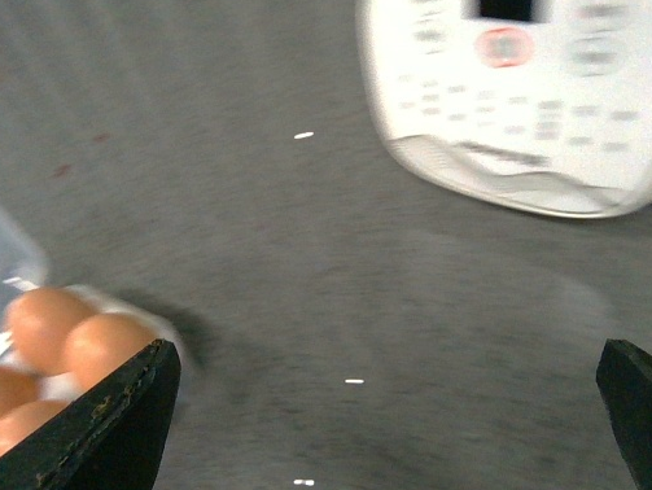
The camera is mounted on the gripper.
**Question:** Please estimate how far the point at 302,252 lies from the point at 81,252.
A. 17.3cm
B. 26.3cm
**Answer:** A. 17.3cm

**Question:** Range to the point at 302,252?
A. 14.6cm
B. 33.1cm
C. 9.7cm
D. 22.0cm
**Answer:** B. 33.1cm

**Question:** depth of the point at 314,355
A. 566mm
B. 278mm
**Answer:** B. 278mm

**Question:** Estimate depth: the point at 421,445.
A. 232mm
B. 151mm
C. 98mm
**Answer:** A. 232mm

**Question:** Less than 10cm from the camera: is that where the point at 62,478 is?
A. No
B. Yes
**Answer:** B. Yes

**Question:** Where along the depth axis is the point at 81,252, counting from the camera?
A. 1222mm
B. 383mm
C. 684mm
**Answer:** B. 383mm

